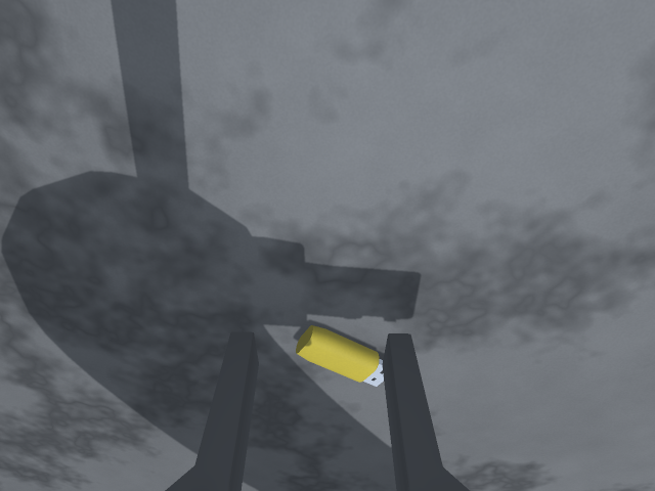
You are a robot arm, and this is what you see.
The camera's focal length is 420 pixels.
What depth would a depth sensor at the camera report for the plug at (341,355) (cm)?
Approximately 16.7 centimetres

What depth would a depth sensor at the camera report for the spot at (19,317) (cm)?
Approximately 18.0 centimetres

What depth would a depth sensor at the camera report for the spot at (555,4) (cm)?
Approximately 9.7 centimetres

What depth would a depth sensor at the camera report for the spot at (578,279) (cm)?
Approximately 14.7 centimetres

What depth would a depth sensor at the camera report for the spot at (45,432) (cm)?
Approximately 24.3 centimetres

